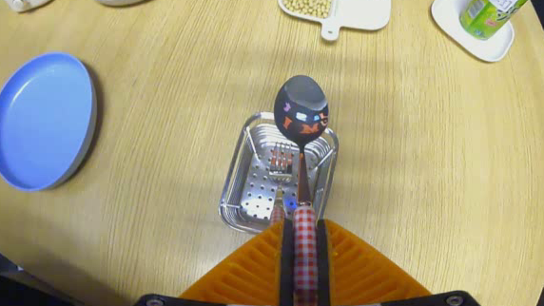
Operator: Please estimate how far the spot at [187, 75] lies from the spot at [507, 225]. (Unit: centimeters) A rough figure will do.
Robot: about 45 centimeters
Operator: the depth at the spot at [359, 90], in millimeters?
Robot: about 341 millimeters
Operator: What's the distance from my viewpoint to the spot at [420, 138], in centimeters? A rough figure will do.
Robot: about 33 centimeters
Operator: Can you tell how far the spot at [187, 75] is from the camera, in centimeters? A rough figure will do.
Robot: about 36 centimeters
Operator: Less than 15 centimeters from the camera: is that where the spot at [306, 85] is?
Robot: no
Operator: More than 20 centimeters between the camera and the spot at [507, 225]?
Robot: yes
